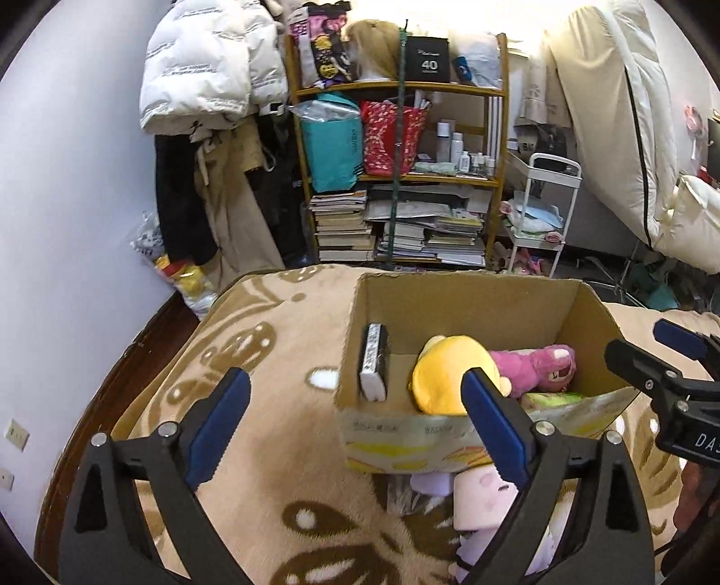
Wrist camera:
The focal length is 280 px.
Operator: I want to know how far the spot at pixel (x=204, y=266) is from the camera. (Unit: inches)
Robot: About 34.7 inches
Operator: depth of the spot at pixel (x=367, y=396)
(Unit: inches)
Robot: About 10.0 inches
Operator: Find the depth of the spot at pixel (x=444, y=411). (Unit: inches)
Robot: About 8.2 inches
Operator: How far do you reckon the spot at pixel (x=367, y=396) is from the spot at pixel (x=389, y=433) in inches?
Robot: About 4.5 inches
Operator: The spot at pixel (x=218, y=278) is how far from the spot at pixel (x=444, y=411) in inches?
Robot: About 37.6 inches
